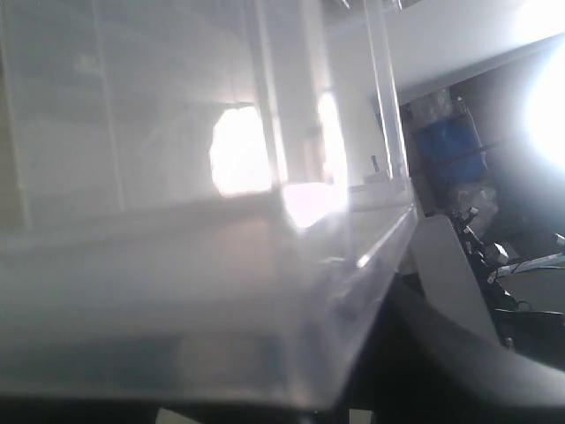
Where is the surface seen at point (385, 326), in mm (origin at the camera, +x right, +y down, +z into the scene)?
(22, 29, 94)

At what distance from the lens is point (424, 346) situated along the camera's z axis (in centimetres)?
7.5

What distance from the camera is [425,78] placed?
80.21 inches

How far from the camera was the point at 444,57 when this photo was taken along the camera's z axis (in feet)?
5.94

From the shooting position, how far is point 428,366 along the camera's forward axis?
7.3 cm

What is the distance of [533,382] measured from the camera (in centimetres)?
6.1

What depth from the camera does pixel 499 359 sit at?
0.230 ft

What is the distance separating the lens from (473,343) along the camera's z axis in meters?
0.08

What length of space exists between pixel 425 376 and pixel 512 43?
2230 mm

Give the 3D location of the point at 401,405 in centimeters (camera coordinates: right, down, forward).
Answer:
(2.4, 4.2, 8.6)

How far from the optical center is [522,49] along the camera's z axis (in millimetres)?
2133

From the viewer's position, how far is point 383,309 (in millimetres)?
95

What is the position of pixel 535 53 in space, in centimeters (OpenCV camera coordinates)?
(134.8, -73.5, 232.4)
